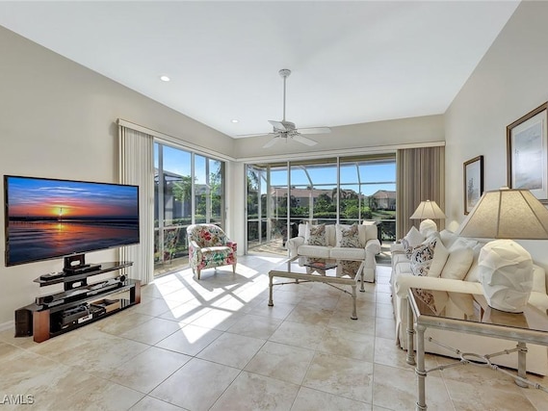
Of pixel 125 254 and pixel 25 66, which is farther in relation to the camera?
pixel 125 254

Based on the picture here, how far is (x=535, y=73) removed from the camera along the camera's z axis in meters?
2.04

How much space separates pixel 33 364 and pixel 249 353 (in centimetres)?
179

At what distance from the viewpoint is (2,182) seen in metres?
2.60

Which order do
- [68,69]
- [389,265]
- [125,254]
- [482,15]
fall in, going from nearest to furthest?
[482,15] < [68,69] < [125,254] < [389,265]

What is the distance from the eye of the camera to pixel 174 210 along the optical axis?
16.3ft

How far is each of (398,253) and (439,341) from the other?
6.32ft

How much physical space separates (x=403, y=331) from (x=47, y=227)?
3639 mm

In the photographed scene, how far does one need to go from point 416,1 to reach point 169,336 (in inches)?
153

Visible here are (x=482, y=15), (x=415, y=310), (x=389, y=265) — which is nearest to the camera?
(x=415, y=310)

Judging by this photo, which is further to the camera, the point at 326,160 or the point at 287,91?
the point at 326,160

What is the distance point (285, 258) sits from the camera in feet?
20.2

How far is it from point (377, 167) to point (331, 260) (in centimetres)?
280

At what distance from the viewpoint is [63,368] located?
6.63 feet

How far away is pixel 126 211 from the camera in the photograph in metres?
3.38

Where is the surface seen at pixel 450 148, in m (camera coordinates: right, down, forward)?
(3.18, -1.02, 4.47)

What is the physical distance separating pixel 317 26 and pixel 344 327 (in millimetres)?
3130

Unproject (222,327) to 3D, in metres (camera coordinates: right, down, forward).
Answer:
(-0.55, 1.31, 2.67)

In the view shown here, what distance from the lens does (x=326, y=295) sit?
356 cm

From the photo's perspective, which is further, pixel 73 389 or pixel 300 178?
pixel 300 178

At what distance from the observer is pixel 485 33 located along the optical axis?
8.49 ft

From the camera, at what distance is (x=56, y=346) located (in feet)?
7.62

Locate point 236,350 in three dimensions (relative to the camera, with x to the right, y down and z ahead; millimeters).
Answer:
(-339, 1310, 2246)
